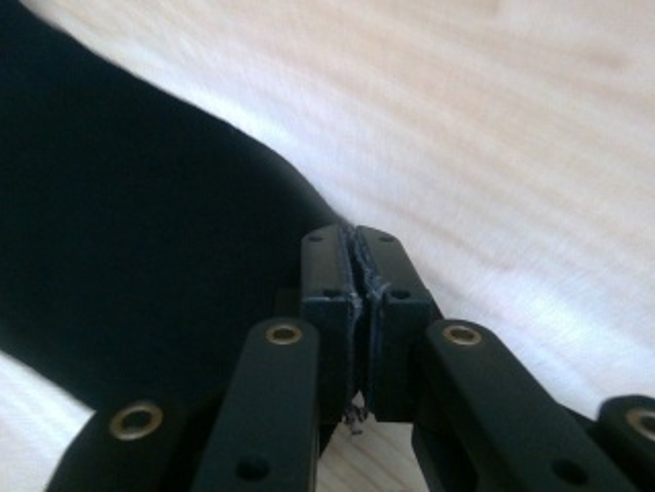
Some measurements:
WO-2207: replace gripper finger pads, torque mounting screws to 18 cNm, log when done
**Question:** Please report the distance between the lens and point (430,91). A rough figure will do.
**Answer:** 6 inches.

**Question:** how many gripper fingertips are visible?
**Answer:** There are two gripper fingertips.

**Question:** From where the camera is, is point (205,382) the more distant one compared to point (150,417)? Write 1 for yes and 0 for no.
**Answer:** 1

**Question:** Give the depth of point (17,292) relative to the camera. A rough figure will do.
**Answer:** 5 inches.

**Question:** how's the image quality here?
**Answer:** It's a bit soft and grainy, with bright glare on the surface and little detail in the dark areas.

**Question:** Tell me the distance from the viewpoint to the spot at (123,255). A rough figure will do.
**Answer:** 5 inches.

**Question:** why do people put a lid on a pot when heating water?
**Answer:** The lid keeps heat in, so the water boils sooner.

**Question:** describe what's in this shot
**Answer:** A black two-finger gripper with its jaws nearly closed is at the edge of a smooth dark item lying on a light wood-grain surface.

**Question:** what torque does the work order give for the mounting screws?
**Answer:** 18 cNm

